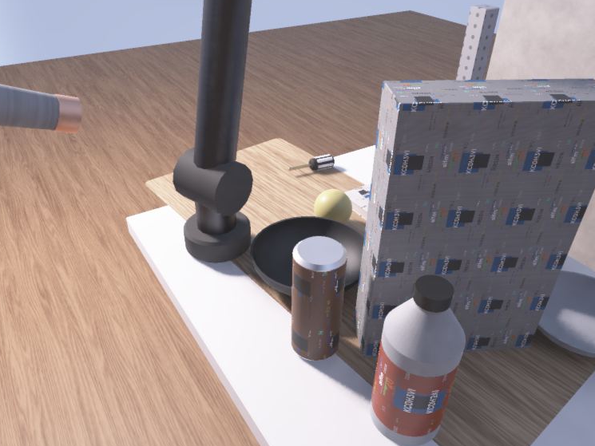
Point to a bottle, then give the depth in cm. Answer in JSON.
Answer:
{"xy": [417, 364], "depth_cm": 39.7}

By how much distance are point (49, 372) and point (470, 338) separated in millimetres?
1520

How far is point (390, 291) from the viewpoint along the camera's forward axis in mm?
486

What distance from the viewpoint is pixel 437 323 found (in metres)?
0.392

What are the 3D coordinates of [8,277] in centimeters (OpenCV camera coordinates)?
(-116.9, 22.0, 199.8)

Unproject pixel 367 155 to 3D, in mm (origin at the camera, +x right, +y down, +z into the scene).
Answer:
(134, -129, 941)

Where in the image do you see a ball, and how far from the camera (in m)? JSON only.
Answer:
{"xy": [333, 206], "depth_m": 0.706}

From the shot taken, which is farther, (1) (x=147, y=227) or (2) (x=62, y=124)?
(1) (x=147, y=227)

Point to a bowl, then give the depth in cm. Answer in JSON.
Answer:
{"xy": [581, 315], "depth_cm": 59.7}

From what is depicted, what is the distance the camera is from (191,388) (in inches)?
62.45

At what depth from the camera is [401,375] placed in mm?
412

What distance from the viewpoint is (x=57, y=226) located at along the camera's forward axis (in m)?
2.289

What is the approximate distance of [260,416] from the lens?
0.480 m

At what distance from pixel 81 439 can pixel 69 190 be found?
148.3cm

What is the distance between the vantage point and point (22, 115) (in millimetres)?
375

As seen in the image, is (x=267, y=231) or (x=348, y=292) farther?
(x=267, y=231)

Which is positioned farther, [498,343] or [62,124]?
[498,343]

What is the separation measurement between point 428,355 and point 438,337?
0.62 inches

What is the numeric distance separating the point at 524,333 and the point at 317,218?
294 mm

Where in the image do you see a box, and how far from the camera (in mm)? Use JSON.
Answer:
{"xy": [479, 199], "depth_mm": 432}

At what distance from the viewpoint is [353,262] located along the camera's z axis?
0.655 meters
